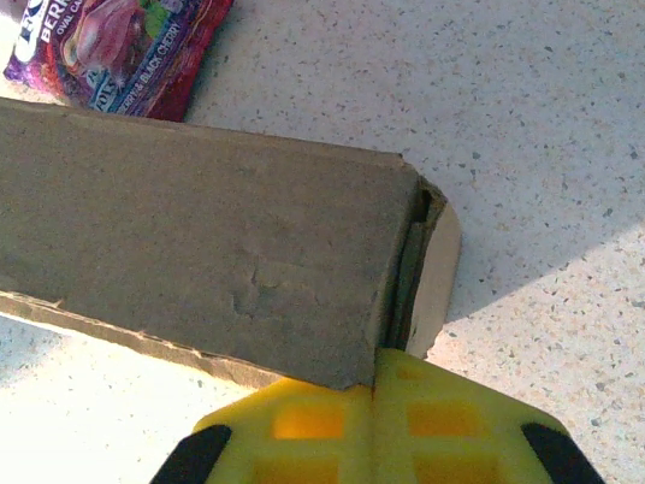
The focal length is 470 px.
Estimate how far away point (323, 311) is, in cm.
8.2
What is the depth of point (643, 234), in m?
0.23
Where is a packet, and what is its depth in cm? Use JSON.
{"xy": [123, 13], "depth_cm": 27.3}
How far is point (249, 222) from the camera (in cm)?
9.2
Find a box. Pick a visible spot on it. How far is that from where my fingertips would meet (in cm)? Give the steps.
Where the fingertips would meet: at (374, 374), depth ~ 9.3 cm
Box: at (243, 258), depth ~ 8.9 cm
Forward = object depth - fingertip depth = 8.9 - 9.3 = -0.4 cm
Right of the fingertips ~ -2.5 cm
Down from the fingertips ~ -2.4 cm
Total distance = sqrt(forward**2 + right**2 + down**2) = sqrt((-0.4)**2 + (-2.5)**2 + (-2.4)**2) = 3.5 cm
